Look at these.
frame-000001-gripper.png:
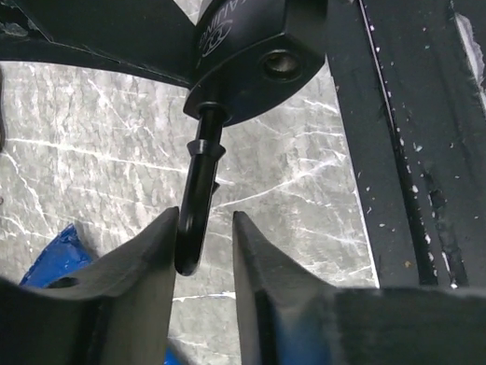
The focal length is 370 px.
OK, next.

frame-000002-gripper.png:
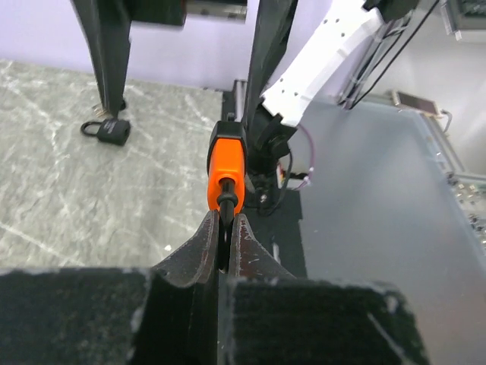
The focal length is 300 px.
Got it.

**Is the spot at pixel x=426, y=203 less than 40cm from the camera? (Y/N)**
N

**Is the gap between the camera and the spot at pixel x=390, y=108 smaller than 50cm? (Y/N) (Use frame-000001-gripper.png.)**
Y

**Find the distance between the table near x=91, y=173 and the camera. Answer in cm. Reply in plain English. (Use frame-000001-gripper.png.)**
The table near x=91, y=173 lies at roughly 39cm from the camera.

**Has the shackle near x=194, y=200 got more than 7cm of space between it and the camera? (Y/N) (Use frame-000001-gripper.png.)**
Y

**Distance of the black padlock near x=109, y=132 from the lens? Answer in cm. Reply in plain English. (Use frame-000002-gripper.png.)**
The scene depth at the black padlock near x=109, y=132 is 56cm.

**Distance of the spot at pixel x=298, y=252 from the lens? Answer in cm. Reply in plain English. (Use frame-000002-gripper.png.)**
The estimated depth of the spot at pixel x=298, y=252 from the camera is 51cm.

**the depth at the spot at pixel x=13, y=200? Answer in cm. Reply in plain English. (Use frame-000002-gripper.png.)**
The distance between the lens and the spot at pixel x=13, y=200 is 47cm.

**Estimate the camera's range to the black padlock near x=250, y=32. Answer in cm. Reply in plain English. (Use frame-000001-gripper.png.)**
In camera coordinates, the black padlock near x=250, y=32 has a depth of 10cm.

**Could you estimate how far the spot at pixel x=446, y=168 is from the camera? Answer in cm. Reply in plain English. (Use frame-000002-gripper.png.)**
The spot at pixel x=446, y=168 appears at a camera distance of 72cm.

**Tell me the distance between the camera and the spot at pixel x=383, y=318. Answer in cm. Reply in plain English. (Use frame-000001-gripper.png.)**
Looking through the camera, the spot at pixel x=383, y=318 is about 3cm away.

